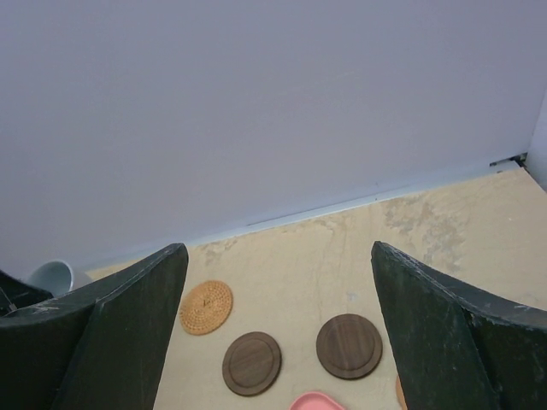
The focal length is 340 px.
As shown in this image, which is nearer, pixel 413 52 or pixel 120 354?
pixel 120 354

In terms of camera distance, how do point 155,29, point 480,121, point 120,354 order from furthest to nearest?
point 480,121 → point 155,29 → point 120,354

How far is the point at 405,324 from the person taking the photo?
0.11 metres

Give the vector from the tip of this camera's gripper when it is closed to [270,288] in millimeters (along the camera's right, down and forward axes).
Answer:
(-15, 113, 415)

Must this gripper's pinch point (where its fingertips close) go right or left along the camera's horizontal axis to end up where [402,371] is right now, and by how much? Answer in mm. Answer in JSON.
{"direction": "right", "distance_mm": 43}

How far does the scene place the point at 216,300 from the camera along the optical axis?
22.67 inches

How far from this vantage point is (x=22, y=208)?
0.65 metres

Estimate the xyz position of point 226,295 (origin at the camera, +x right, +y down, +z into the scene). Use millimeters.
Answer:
(-92, 146, 577)

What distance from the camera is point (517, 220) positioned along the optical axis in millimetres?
514

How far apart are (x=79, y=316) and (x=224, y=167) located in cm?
54.0

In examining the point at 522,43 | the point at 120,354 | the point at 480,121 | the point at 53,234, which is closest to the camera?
the point at 120,354

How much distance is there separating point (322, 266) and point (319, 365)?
0.16m

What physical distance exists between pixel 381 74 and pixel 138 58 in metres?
0.35

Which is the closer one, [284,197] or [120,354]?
[120,354]

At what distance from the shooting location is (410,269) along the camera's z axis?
0.355 ft

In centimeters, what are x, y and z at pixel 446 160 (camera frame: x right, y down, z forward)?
(30.5, -9.2, 61.3)

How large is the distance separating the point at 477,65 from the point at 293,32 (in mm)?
277

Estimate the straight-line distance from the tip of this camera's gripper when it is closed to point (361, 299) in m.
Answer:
0.39

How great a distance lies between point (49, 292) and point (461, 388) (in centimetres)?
56.7

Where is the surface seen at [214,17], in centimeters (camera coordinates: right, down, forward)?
(-8.4, -24.7, 42.8)

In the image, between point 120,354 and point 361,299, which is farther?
point 361,299

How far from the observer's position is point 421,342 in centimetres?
9.7

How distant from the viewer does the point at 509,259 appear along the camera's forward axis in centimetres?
47.7

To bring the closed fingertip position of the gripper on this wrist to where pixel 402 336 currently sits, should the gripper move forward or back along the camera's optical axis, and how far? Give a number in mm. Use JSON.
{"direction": "back", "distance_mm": 36}

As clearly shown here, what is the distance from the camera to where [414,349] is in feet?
0.34

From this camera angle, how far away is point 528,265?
0.46 m

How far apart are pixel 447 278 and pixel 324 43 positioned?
0.43m
